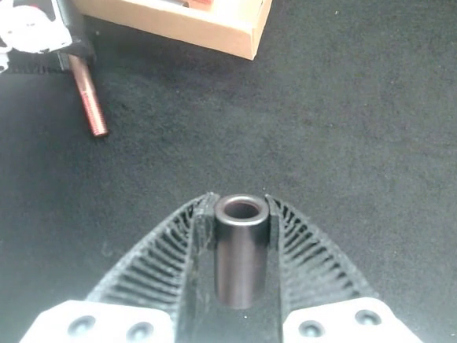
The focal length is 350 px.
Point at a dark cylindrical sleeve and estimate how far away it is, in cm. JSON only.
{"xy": [238, 256], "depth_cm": 12.1}
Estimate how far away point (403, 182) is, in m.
0.236
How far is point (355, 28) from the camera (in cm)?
25.3
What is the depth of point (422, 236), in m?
0.230
